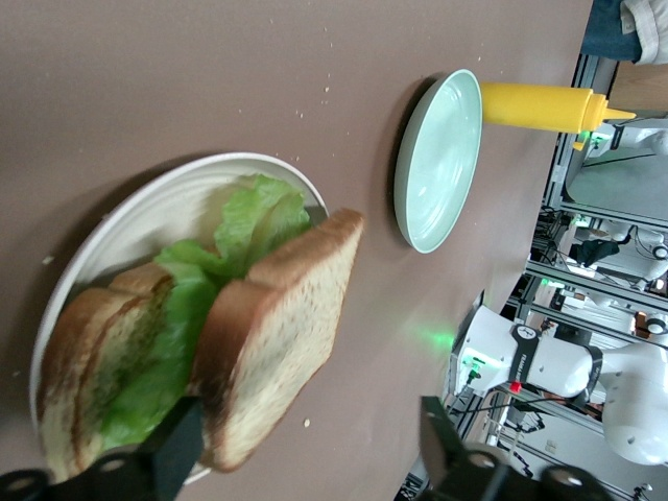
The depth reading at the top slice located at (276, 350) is 0.197 meters.
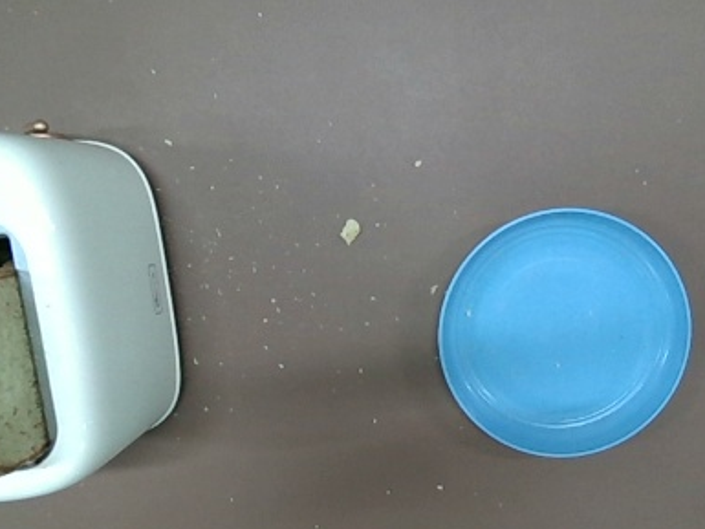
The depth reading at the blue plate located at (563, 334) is 0.555 meters.
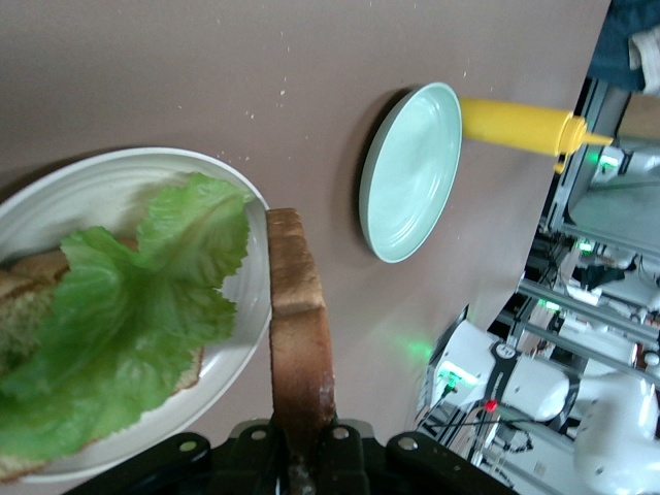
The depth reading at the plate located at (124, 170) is 0.211 meters.
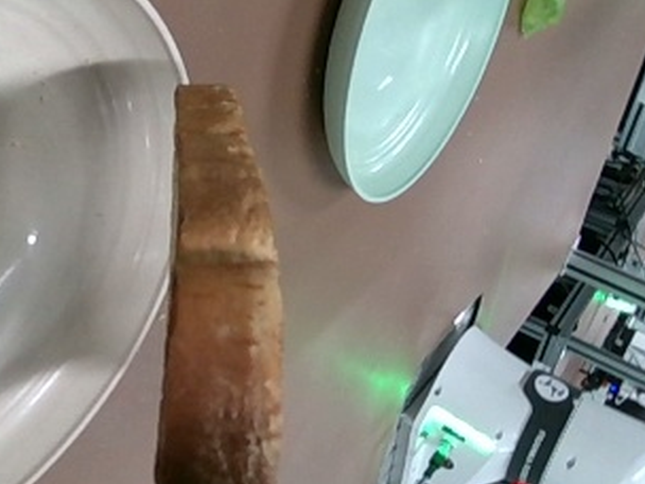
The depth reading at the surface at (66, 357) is 0.307 meters.
